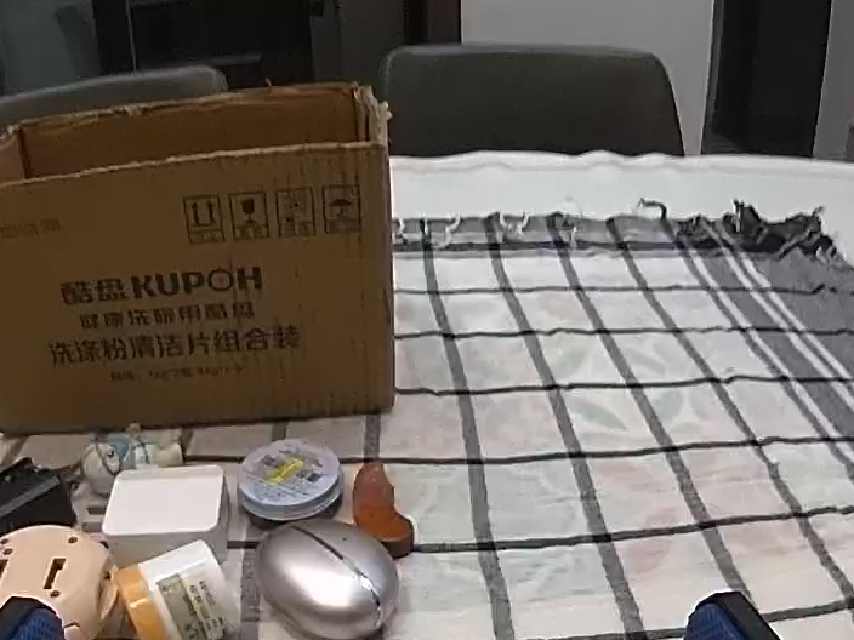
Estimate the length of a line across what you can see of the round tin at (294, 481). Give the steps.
True size ≈ 4.9 cm
Edges: (238, 481), (342, 481)
Size in pixels = 342 - 238 = 104 px
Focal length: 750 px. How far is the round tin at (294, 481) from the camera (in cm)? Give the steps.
Distance from the camera = focal length · true size / size in pixels = 750 · 4.9 / 104 = 35.3 cm
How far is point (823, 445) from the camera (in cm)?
36.6
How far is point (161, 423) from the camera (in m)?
0.402
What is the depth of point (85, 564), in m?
0.283
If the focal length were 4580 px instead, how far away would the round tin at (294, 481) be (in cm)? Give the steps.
Distance from the camera = focal length · true size / size in pixels = 4580 · 4.9 / 104 = 215.8 cm
